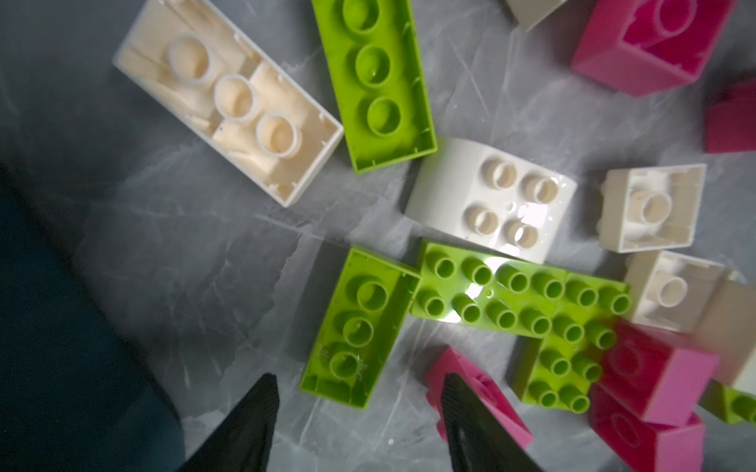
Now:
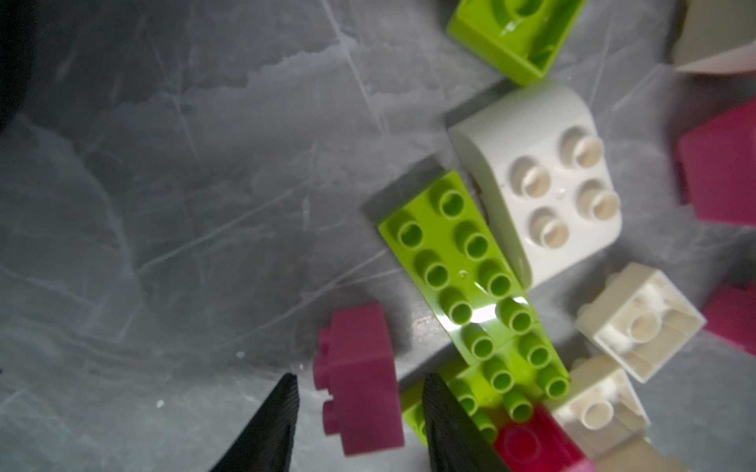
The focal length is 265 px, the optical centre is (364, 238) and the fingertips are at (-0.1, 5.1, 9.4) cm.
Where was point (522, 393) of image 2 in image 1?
[599, 323]
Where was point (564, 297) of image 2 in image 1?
[578, 229]
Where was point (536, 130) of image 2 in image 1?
[460, 186]
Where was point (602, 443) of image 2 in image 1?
[694, 307]
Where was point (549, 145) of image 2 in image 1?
[476, 187]
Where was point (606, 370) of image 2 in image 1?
[651, 259]
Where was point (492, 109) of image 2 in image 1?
[420, 188]
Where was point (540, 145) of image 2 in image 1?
[471, 193]
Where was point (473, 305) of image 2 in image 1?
[511, 308]
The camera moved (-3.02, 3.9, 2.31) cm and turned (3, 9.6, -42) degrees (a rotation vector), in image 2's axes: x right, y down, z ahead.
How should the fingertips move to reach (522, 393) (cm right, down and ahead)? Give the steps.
Same point in image 1: (599, 323)
Lens distortion: small
Corrected for the turn = (599, 323) rotated by (-3, -9.6, 42) degrees = (430, 441)
Parallax in x = 430 - 522 = -92 px
Pixels from centre = 430 - 364 = 66 px
Depth = (focal length * move right - pixels from centre * move ahead) / parallax = (265 * (-3.02) - 66 * 2.31) / (-92) = (-800.3 - 152.46) / (-92) = -952.76 / (-92) = 10.4 cm
Right of the camera ≈ 6.3 cm
Down from the camera ≈ 5.8 cm
From the fingertips = (right, down, depth) - fingertips = (6.3, 5.8, 10.4) - (-0.1, 5.1, 9.4) = (6.4, 0.7, 1.0) cm
Between the fingers? no
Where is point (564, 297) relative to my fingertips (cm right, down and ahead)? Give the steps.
Same point in image 1: (578, 229)
Lens distortion: small
Corrected for the turn = (578, 229) rotated by (-3, -9.6, 42) degrees = (471, 360)
Parallax in x = 471 - 564 = -93 px
Pixels from centre = 471 - 364 = 107 px
Depth = (focal length * move right - pixels from centre * move ahead) / parallax = (265 * (-3.02) - 107 * 2.31) / (-93) = (-800.3 - 247.17) / (-93) = -1047.47 / (-93) = 11.3 cm
Right of the camera = (x - centre x) * depth / focal length = (564 - 364) * 11.3 / 265 = 8.5 cm
Down from the camera = (y - centre y) * depth / focal length = (297 - 238) * 11.3 / 265 = 2.5 cm
From the fingertips = (right, down, depth) - fingertips = (8.5, 2.5, 11.3) - (-0.1, 5.1, 9.4) = (8.6, -2.6, 1.9) cm
Between the fingers? no
